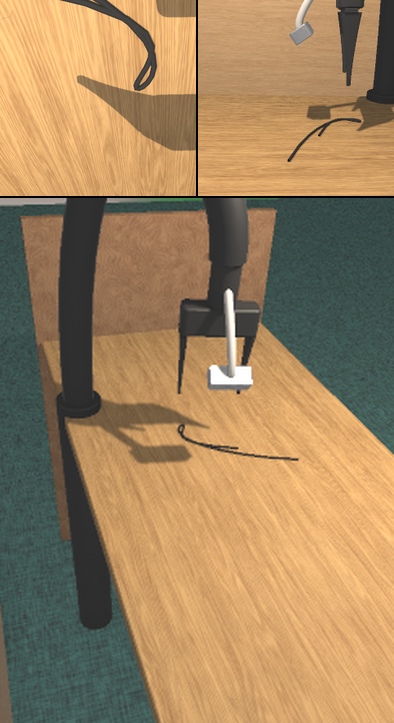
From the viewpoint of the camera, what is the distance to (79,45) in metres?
0.178

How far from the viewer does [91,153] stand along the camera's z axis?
0.256 m

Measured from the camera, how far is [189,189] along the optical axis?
0.314 m

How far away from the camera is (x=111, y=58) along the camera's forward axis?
0.616 ft

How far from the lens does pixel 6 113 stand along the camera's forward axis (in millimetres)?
214

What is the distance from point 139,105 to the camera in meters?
0.220

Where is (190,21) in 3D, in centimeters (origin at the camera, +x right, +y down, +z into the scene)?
(6.8, -5.6, 17.4)

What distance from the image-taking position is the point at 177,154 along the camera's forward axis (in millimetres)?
268

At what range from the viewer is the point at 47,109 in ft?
0.703

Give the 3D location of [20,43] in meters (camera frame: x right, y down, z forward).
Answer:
(-0.059, -0.041, 0.174)

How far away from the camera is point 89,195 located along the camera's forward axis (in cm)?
30.8
